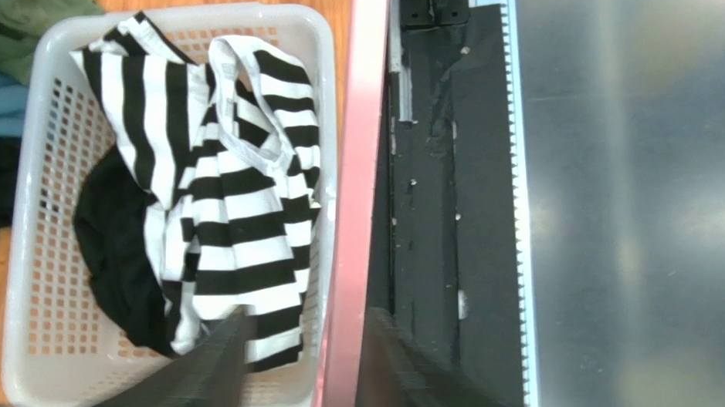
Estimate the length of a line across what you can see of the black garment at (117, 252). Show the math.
Actual span ≈ 17.7 cm
Endpoints: (102, 159), (133, 343)
Span in pixels = √((133 - 102)² + (343 - 159)²) = 187 px
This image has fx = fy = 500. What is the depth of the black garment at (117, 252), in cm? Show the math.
Distance = focal length · actual span / span in pixels = 500 · 17.7 / 187 = 47.3 cm
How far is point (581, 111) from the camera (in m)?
0.492
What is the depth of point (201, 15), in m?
0.433
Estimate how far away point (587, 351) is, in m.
0.454
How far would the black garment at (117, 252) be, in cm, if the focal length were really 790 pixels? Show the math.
Distance = focal length · actual span / span in pixels = 790 · 17.7 / 187 = 74.8 cm
